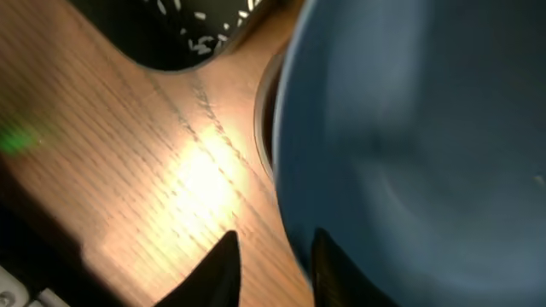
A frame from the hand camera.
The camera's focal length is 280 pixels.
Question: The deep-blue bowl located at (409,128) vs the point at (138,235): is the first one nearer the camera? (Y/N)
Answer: Y

